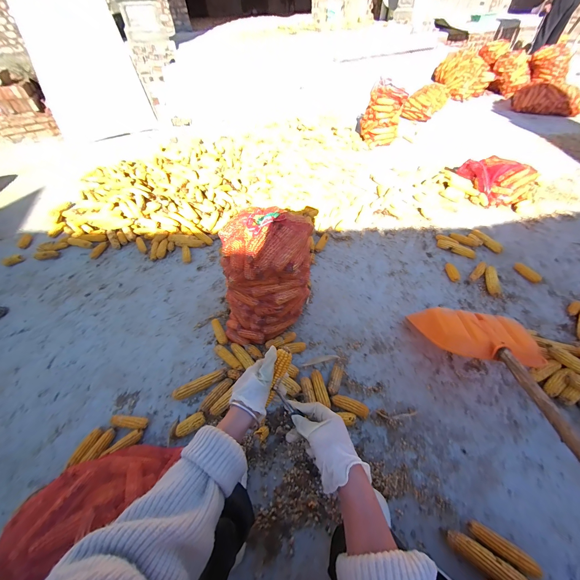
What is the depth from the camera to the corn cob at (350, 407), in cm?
91.0
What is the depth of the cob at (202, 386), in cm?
96.9
